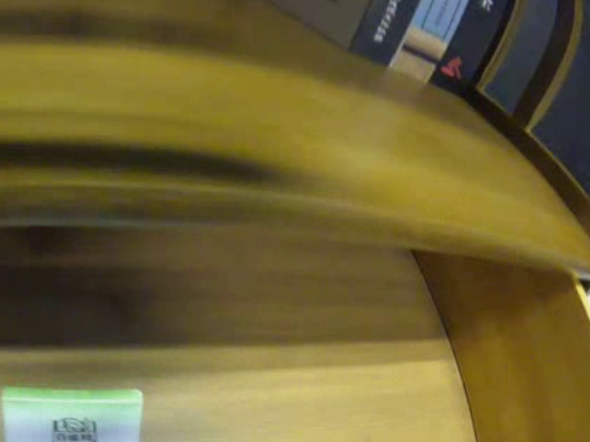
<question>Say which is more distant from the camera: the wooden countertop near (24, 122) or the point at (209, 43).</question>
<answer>The point at (209, 43).</answer>
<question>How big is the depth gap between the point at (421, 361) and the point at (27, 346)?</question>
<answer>11.1 cm.</answer>
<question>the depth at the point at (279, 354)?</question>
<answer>22.8 cm.</answer>
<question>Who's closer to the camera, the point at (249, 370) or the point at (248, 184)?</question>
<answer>The point at (248, 184).</answer>
